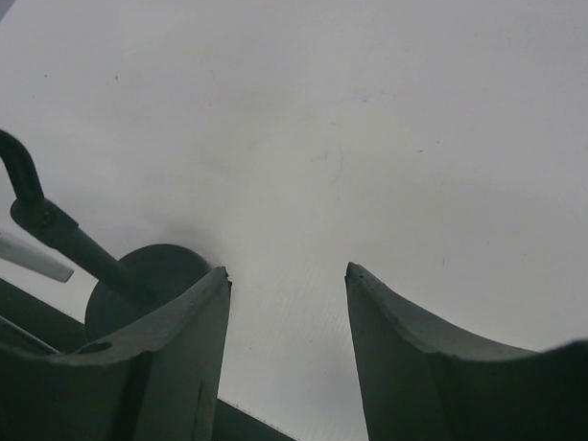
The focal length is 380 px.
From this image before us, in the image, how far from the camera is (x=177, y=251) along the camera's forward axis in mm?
322

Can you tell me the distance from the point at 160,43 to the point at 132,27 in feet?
0.204

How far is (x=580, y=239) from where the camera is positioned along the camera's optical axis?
274 mm

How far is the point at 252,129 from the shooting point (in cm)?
38.3

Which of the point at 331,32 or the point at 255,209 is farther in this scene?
the point at 331,32

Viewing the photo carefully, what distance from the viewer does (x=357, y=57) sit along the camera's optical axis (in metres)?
0.384

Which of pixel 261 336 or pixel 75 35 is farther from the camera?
pixel 75 35

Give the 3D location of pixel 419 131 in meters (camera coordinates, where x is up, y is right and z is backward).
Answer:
(0.079, 0.113, -0.337)

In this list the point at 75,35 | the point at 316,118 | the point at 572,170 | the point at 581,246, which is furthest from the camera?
the point at 75,35

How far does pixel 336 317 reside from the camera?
0.296m

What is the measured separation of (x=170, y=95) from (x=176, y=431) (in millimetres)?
414

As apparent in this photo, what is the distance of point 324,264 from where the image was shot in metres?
0.315

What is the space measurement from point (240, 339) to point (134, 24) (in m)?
0.434

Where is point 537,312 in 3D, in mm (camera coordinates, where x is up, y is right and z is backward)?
(-65, 173, -264)

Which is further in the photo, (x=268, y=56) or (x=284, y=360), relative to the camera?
(x=268, y=56)

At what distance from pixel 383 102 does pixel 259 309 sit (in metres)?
0.223

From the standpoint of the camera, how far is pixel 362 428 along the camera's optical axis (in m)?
0.264

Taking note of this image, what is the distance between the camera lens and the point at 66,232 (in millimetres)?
194

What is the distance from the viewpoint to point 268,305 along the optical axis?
31.3cm

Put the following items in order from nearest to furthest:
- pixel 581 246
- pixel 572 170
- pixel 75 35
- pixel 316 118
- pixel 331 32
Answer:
1. pixel 581 246
2. pixel 572 170
3. pixel 316 118
4. pixel 331 32
5. pixel 75 35

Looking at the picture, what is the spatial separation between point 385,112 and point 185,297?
29.8 centimetres

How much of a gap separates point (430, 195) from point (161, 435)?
0.287 metres

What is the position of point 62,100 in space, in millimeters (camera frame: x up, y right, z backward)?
(153, -295, -474)
